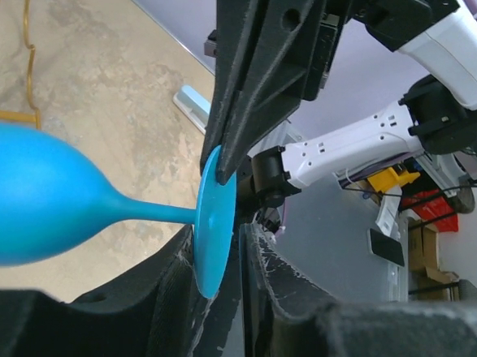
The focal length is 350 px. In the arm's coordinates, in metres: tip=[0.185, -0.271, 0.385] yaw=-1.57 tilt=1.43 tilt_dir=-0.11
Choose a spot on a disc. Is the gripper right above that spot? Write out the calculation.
Disc: pixel (214, 221)
Spot straight below the gripper: (44, 332)
Offset right in the image ≈ 0.004 m
Offset up in the image ≈ 0.011 m
Image right, in the arm's axes = (cos(yaw), sin(yaw)) = (cos(-1.57), sin(-1.57)) = (0.001, -1.000)
Image up, in the arm's axes = (-sin(yaw), cos(yaw)) = (1.000, 0.001)
Move = offset right × image right + offset up × image up = 0.004 × (0.001, -1.000) + 0.011 × (1.000, 0.001) = (0.011, -0.004) m
Goal = tip + move = (0.185, -0.271) + (0.011, -0.004) = (0.196, -0.275) m
Distance to move = √(0.011² + (-0.004)²) = 0.012 m
Lined up (within 0.02 m)? 0.012 < 0.02, so yes
